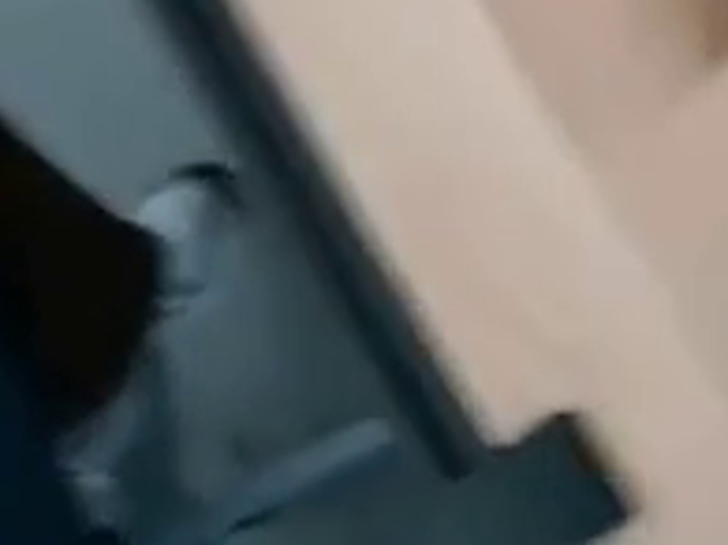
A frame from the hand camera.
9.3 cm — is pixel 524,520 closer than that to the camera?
No.

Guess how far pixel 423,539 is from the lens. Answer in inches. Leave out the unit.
9.4

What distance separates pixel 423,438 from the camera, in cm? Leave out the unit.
24.4

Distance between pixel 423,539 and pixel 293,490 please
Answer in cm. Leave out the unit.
94.0

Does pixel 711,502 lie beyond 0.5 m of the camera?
No.

